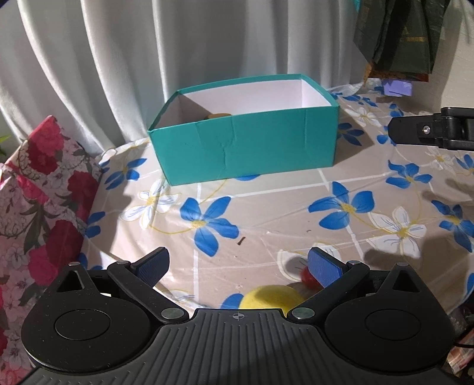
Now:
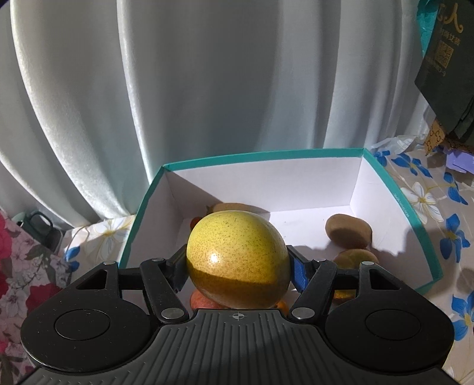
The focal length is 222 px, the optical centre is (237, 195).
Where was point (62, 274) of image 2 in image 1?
[96, 171]
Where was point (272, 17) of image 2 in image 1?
[242, 6]
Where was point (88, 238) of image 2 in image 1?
[116, 153]
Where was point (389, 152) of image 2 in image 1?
[341, 93]
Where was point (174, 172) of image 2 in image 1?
[184, 94]
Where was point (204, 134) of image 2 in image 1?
[202, 77]
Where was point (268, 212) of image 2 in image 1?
hidden
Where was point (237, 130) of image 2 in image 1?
[223, 75]
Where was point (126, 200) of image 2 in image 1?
[148, 123]
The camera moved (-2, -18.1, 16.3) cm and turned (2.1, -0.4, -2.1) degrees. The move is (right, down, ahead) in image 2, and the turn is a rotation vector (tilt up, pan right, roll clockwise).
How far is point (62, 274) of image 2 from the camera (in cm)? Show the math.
In image 1: (96, 171)
Lens distortion: too large to triangulate
Depth by eye ≈ 26.3 cm
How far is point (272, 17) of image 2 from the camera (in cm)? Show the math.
In image 1: (242, 6)
Lens distortion: too large to triangulate
Depth by eye ≈ 24.4 cm
